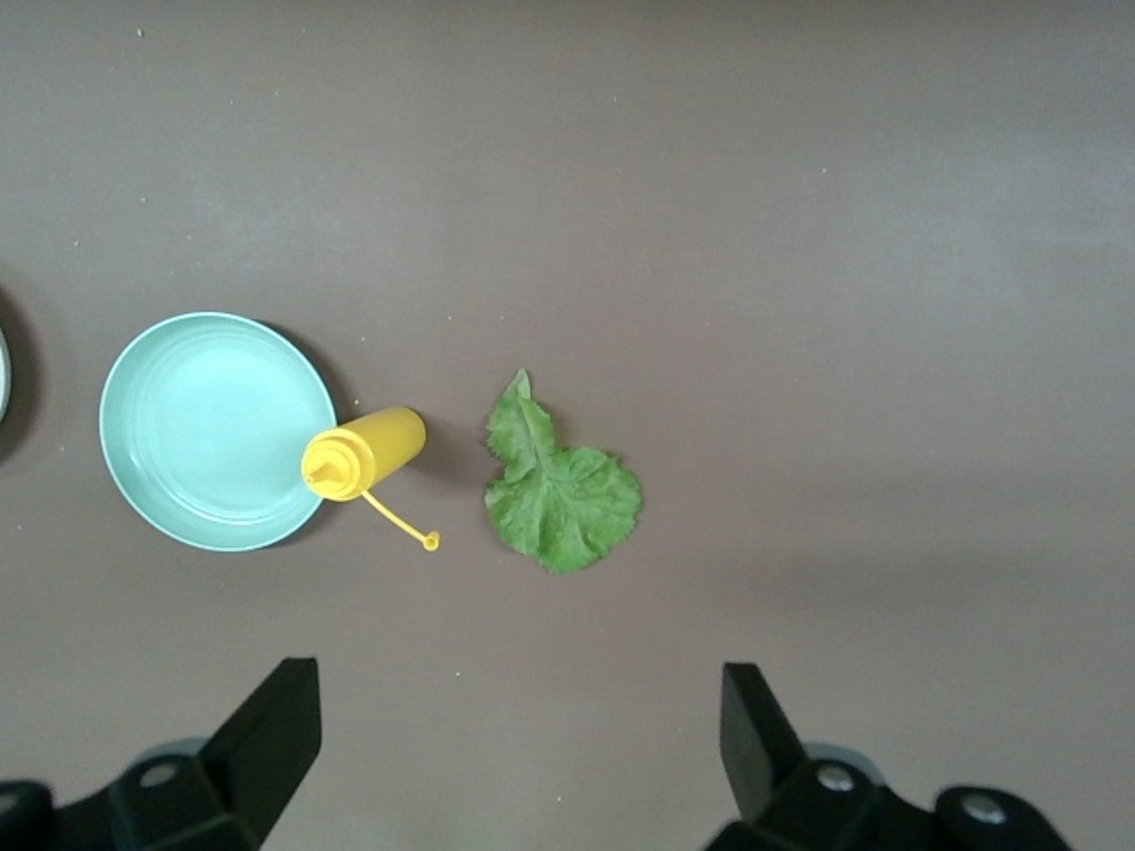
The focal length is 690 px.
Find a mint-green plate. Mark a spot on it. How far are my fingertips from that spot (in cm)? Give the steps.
Where the fingertips would meet: at (526, 678), depth: about 16.4 cm
Mint-green plate: at (215, 406), depth: about 57.5 cm
Ahead = object depth - fingertip depth = 57.5 - 16.4 = 41.1 cm
Right of the fingertips: about -28.9 cm
Down from the fingertips: about -7.8 cm
Straight-line distance = sqrt(ahead^2 + right^2 + down^2) = sqrt(41.1^2 + (-28.9)^2 + (-7.8)^2) = 50.8 cm
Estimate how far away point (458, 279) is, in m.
0.555
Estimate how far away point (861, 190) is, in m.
0.532
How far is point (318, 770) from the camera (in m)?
0.632
